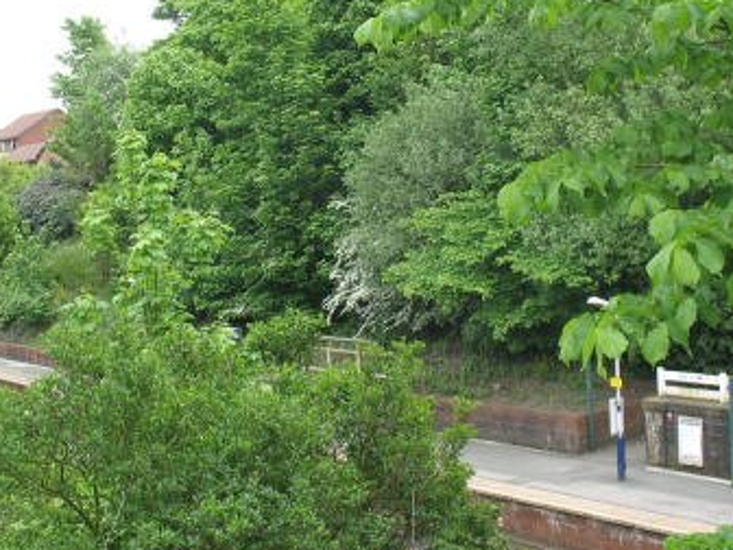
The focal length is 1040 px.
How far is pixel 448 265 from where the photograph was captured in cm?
2260

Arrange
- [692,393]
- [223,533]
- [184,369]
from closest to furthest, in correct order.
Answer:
[223,533] < [184,369] < [692,393]

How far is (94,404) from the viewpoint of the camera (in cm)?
745

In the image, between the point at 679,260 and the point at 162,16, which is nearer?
the point at 679,260

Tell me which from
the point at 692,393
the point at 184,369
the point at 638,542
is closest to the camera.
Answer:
the point at 184,369

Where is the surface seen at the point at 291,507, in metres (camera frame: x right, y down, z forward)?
(-0.52, 1.58, 7.22)

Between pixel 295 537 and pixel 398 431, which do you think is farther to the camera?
pixel 398 431

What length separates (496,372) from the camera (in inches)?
1000

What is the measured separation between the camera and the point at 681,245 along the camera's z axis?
287cm

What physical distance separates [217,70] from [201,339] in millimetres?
25046

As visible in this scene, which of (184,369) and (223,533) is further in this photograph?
(184,369)

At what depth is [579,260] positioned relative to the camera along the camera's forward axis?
21.0m

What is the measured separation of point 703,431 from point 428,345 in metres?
8.92

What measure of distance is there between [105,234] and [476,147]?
34.2 feet

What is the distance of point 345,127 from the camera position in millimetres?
29689

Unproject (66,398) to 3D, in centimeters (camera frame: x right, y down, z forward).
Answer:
(-220, 90, 759)

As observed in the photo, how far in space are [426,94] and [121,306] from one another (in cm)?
1151

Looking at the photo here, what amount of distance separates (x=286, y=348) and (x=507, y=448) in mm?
13789

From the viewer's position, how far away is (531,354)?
2541 cm

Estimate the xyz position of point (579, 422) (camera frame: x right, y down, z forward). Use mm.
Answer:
(4374, 3014, 22116)

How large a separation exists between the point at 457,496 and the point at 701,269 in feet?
19.7

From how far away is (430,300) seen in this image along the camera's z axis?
84.6 ft

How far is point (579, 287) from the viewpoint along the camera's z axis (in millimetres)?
21697
